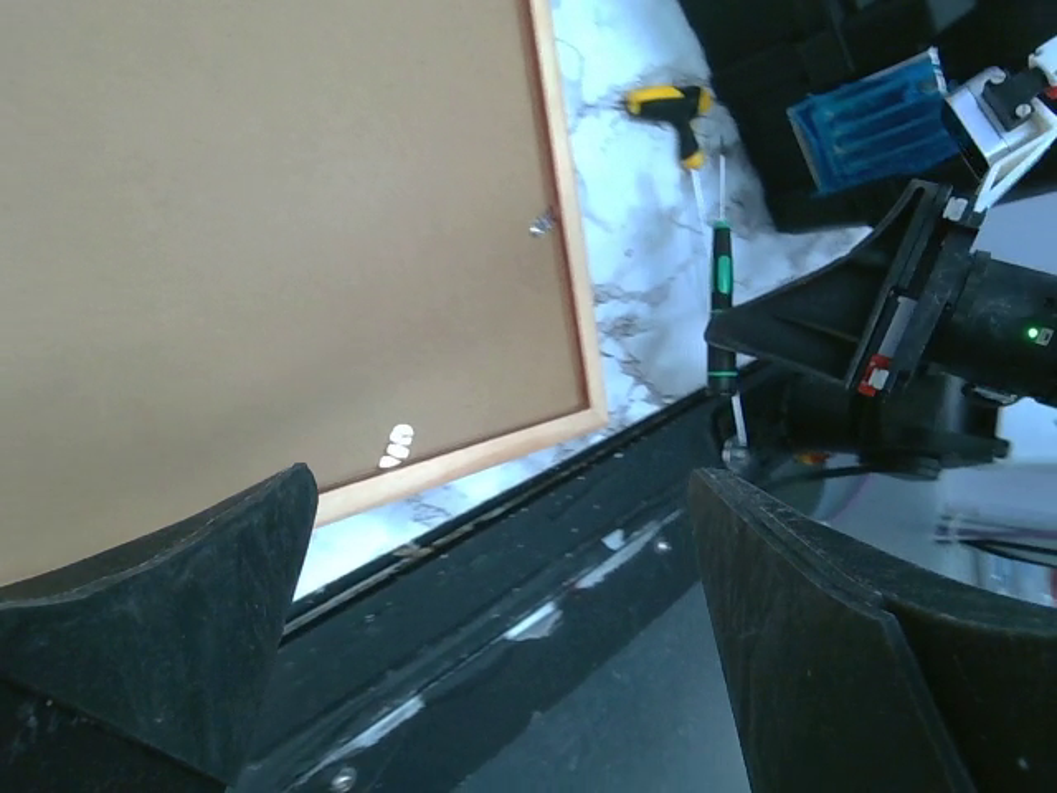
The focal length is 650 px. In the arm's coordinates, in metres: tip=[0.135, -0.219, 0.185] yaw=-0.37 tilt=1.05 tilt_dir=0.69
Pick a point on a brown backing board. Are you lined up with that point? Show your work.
Brown backing board: pixel (273, 260)
Going straight down, the gripper lands at: (265, 444)
Offset right in the image ≈ 0.004 m
Offset up in the image ≈ 0.081 m
Image right, in the arm's axes = (cos(yaw), sin(yaw)) = (cos(-0.37), sin(-0.37)) = (0.932, -0.362)
Image up, in the arm's axes = (-sin(yaw), cos(yaw)) = (0.362, 0.932)
Move = offset right × image right + offset up × image up = 0.004 × (0.932, -0.362) + 0.081 × (0.362, 0.932) = (0.033, 0.074) m
Target = tip + move = (0.135, -0.219) + (0.033, 0.074) = (0.168, -0.145) m
Length of the move = √(0.033² + 0.074²) = 0.081 m
Lined up (within 0.02 m)? 0.081 ≥ 0.02, so no
